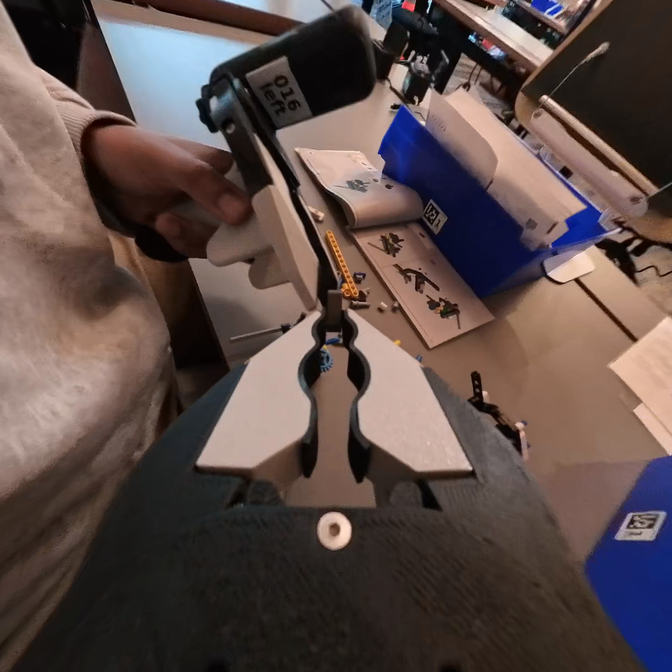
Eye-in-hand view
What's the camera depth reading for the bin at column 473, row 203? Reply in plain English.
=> It's about 34.6 centimetres away.
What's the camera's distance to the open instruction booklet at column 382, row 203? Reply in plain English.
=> Maybe 38.3 centimetres.
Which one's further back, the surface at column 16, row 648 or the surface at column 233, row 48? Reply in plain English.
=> I think the surface at column 233, row 48.
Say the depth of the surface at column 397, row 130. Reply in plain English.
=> The surface at column 397, row 130 sits about 40.8 centimetres away.
